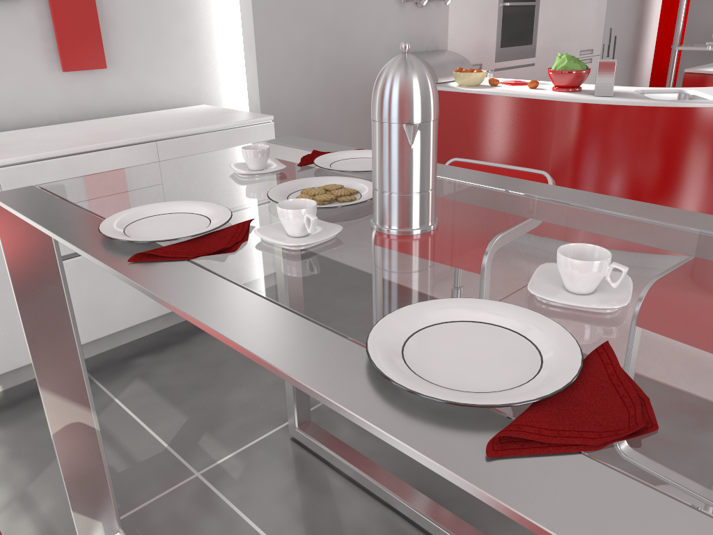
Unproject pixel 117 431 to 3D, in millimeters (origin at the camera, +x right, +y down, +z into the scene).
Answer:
(-830, 569, 2142)

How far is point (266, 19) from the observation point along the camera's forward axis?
3270 mm

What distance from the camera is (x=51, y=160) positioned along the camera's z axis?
7.39 feet

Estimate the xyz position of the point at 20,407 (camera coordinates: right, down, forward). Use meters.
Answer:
(-1.25, 0.52, 2.29)

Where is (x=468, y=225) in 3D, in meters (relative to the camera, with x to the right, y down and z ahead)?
(0.18, -0.07, 1.01)

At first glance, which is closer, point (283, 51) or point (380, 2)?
point (283, 51)

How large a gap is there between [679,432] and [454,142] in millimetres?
3425

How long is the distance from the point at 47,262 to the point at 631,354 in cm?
120

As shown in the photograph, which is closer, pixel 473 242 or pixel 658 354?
pixel 658 354

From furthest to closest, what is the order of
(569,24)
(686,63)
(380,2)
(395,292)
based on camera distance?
(686,63) > (569,24) > (380,2) > (395,292)

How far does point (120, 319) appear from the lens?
103 inches

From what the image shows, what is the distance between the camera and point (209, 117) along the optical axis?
289 centimetres

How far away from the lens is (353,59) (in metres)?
3.77

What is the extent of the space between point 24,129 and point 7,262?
5.41ft

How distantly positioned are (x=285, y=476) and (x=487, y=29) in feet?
12.6

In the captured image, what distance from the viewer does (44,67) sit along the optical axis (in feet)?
9.10

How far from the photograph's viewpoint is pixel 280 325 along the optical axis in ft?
2.32

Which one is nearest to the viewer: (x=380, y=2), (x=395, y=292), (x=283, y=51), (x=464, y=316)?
(x=464, y=316)

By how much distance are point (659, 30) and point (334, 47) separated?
4782mm

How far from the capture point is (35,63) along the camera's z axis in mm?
2746

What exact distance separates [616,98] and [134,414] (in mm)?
2691

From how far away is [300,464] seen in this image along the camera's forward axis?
1962 mm

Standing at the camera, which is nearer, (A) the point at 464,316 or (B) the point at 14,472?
(A) the point at 464,316
